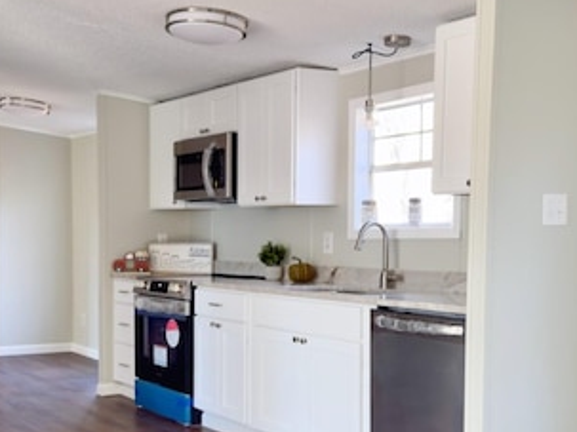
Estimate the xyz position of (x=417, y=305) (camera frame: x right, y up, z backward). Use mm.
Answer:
(537, -382, -3513)

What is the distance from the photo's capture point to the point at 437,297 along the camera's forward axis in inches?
156

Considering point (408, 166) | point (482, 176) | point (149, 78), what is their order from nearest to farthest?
1. point (482, 176)
2. point (408, 166)
3. point (149, 78)

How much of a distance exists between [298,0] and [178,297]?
2.14 m

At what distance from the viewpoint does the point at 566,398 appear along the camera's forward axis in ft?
11.2

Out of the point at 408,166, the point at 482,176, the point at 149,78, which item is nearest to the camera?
the point at 482,176

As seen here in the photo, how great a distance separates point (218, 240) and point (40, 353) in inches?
112

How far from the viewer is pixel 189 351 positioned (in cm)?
503

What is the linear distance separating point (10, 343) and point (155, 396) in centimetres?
298

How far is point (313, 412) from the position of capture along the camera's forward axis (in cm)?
408

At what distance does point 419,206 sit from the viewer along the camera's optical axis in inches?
177

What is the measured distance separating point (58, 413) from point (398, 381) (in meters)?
2.65

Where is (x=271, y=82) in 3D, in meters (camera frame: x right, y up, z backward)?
(-0.12, 0.80, -5.03)

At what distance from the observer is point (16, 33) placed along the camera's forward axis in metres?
4.60

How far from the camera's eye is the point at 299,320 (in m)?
4.17

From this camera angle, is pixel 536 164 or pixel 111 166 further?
pixel 111 166

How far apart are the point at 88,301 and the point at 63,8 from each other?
428 centimetres

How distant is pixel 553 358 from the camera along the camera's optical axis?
3.36m

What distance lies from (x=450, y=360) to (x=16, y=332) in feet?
18.0

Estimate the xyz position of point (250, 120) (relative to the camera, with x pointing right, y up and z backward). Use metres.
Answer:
(-0.25, 0.59, -5.20)

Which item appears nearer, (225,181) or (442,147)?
(442,147)

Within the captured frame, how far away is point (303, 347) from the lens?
163 inches

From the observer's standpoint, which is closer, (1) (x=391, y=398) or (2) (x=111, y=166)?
(1) (x=391, y=398)
